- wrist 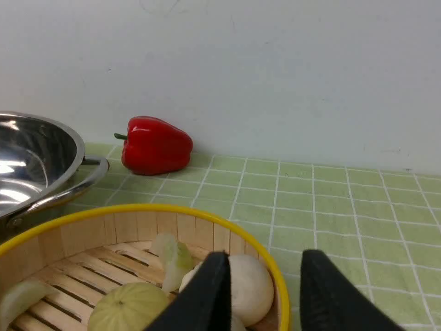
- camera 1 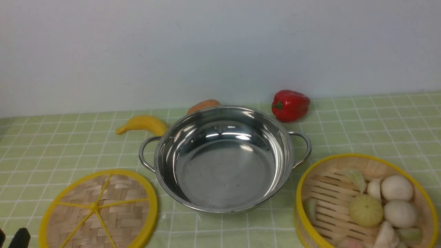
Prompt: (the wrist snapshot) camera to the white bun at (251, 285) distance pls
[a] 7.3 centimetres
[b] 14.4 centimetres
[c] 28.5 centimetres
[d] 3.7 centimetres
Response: c

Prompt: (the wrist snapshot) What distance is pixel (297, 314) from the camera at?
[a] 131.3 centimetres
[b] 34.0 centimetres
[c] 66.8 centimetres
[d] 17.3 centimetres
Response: b

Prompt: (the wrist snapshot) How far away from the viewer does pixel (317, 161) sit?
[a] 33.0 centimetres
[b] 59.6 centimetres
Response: b

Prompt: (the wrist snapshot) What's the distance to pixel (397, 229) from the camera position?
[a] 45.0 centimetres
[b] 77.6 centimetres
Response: a

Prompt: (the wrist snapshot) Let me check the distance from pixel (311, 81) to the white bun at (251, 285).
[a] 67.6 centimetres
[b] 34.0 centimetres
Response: b

